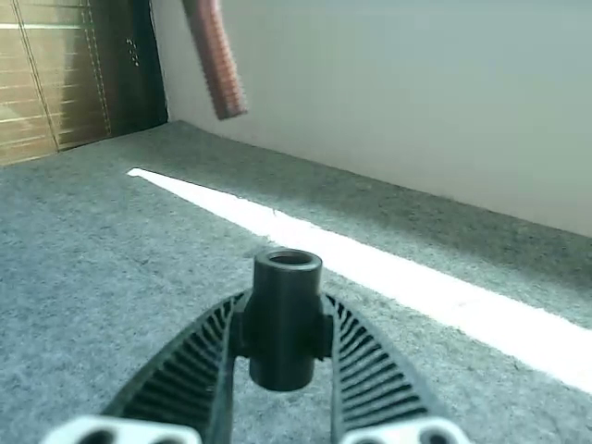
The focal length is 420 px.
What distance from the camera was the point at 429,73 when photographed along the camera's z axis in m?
0.449

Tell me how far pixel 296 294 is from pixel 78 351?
0.806ft

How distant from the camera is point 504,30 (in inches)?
15.42

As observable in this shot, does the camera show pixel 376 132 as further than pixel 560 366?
Yes

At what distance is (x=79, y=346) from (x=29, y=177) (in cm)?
35.8

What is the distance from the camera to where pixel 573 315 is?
1.042ft

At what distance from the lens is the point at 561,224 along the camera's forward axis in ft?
1.403

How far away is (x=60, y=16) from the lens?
602mm

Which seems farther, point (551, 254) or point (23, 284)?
point (551, 254)

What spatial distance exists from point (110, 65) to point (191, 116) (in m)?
0.143

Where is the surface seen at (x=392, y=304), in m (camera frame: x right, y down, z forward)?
(0.068, 0.065, 0.328)

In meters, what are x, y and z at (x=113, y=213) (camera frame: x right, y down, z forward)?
(-0.212, -0.010, 0.460)

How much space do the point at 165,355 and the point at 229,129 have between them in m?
0.619

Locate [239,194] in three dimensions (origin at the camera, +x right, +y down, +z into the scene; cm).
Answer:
(-8.1, -3.4, 50.0)

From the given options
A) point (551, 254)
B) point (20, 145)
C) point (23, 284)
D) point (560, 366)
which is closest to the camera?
point (560, 366)

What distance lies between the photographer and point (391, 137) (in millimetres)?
506

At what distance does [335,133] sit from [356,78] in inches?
3.08

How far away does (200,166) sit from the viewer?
0.577 metres

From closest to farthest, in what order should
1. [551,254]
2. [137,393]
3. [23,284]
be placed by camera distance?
[137,393], [23,284], [551,254]

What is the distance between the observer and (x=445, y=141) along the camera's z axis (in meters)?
0.469

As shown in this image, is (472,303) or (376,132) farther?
(376,132)

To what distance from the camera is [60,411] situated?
247 millimetres

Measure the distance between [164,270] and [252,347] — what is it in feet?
0.905
